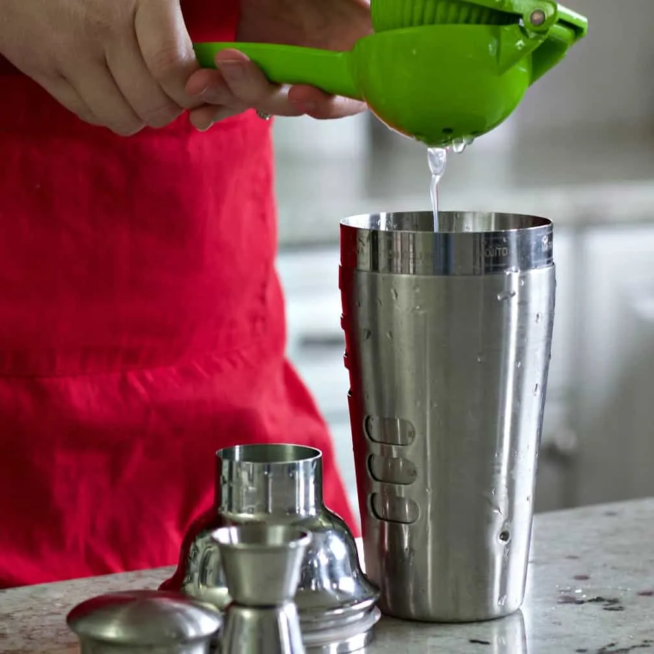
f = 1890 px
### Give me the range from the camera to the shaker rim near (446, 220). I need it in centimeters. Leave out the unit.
83.3

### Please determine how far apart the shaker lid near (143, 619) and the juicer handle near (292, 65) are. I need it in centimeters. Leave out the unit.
28.3

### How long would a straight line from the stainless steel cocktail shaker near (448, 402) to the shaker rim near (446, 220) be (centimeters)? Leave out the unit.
10.1

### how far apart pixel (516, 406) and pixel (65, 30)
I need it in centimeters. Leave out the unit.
28.0

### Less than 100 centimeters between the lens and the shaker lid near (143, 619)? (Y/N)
Y

